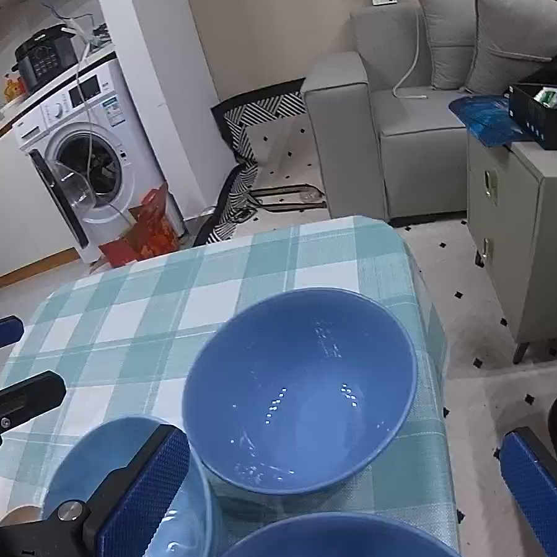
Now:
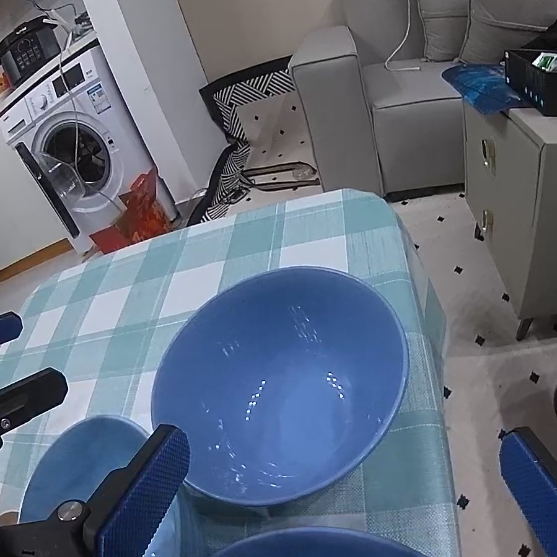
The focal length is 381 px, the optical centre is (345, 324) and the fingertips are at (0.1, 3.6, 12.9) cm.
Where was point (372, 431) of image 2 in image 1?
[381, 436]
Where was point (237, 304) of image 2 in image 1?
[258, 320]
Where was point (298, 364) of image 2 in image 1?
[314, 374]
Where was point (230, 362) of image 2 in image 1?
[251, 371]
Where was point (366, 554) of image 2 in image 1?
[377, 538]
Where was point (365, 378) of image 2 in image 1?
[377, 389]
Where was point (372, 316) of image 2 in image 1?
[383, 334]
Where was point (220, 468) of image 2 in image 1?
[242, 465]
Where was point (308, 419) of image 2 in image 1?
[322, 425]
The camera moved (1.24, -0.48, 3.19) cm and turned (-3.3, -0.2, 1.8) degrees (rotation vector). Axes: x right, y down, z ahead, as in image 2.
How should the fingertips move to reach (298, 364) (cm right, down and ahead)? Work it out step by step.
Same point in image 1: (314, 374)
Lens distortion: small
With the camera's turn undone = (314, 374) rotated by (3.3, 0.2, -1.8) degrees = (317, 353)
Shift in x = 317 - 298 = 19 px
Pixels from centre = 317 - 345 = -28 px
Depth = (focal length * move right - pixels from centre * move ahead) / shift = (381 * 1.24 - (-28) * 3.19) / 19 = (472.44 - (-89.32)) / 19 = 561.76 / 19 = 29.6 cm
Right of the camera = (x - centre x) * depth / focal length = (298 - 345) * 29.6 / 381 = -3.7 cm
Down from the camera = (y - centre y) * depth / focal length = (364 - 324) * 29.6 / 381 = 3.1 cm
Offset = (right, down, depth) - fingertips = (-3.7, 3.1, 29.6) - (0.1, 3.6, 12.9) = (-3.8, -0.5, 16.7) cm
Is that point where the fingertips would close? no
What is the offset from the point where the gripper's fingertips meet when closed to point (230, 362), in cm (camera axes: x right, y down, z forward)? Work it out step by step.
Same point in image 1: (251, 371)
Lens distortion: too large to triangulate
Depth by eye ~ 27.7 cm
Right of the camera ~ -8.7 cm
Down from the camera ~ 2.8 cm
Offset = (right, down, depth) - fingertips = (-8.7, 2.8, 27.7) - (0.1, 3.6, 12.9) = (-8.8, -0.8, 14.8) cm
Is that point where the fingertips would close? no
